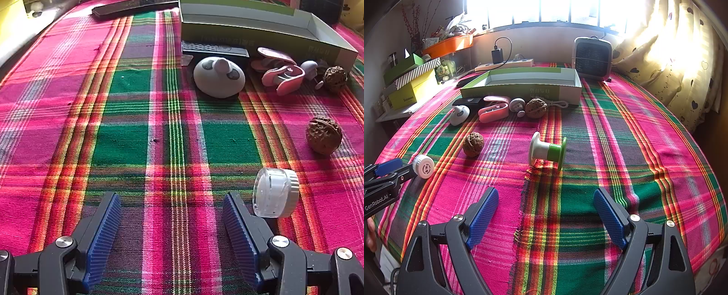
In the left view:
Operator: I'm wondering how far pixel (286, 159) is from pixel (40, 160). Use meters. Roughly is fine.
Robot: 0.17 meters
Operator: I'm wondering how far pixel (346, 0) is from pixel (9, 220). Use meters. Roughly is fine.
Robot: 0.89 meters
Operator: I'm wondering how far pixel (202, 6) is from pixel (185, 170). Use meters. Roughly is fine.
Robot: 0.29 meters
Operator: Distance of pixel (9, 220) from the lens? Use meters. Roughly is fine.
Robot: 0.11 meters
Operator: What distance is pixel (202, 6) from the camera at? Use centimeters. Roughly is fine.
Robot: 31 centimeters
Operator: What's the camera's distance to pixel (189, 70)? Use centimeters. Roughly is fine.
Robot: 21 centimeters
